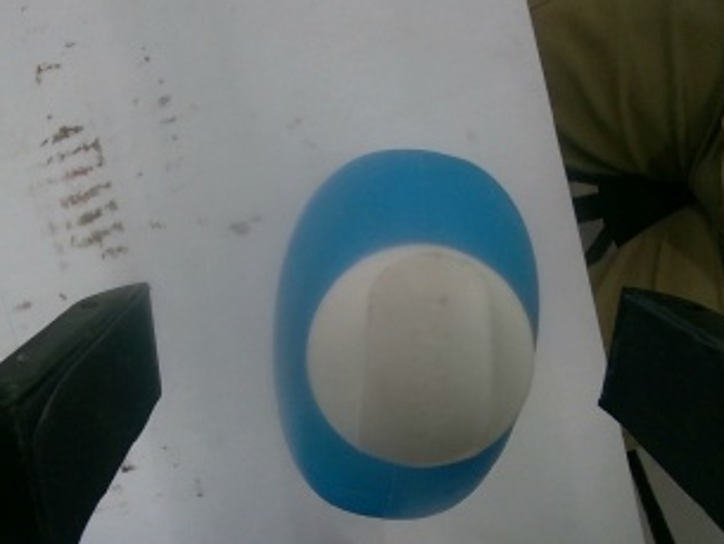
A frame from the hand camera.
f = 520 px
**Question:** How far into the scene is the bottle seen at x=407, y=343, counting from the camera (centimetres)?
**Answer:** Its depth is about 6.6 cm.

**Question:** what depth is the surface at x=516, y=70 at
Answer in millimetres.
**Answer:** It's roughly 255 mm from the lens.

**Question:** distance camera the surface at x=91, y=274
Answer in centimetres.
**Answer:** Somewhere near 26.3 cm.

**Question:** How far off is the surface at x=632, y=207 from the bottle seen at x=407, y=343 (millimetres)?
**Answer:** approx 517 mm

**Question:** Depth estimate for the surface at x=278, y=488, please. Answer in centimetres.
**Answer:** The surface at x=278, y=488 sits about 27.3 cm away.

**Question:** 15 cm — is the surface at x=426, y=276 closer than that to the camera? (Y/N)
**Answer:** Y.

